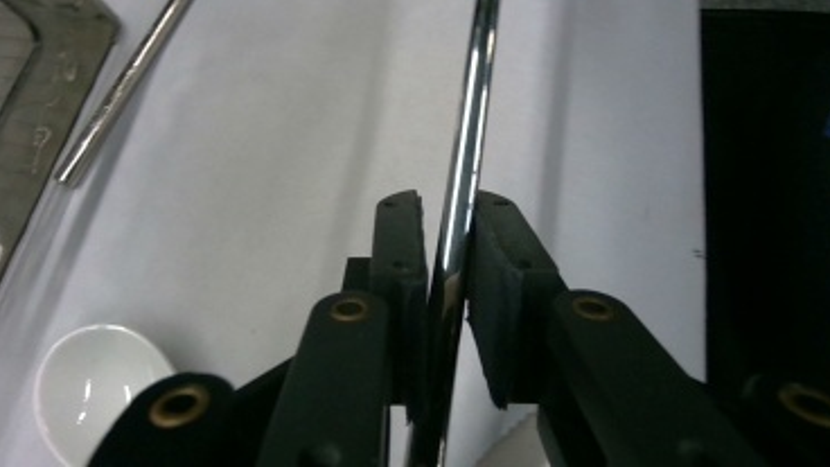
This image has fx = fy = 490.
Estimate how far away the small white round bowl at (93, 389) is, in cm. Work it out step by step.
Real span ≈ 4.2 cm
Opposite edges: (41, 434), (136, 335)
Apparent span = √((136 - 41)² + (434 - 335)²) = 137 px
Distance from the camera = focal length · real span / apparent span = 490 · 4.2 / 137 = 15.0 cm
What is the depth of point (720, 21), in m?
0.306
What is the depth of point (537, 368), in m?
0.075
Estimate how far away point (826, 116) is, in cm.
20.9
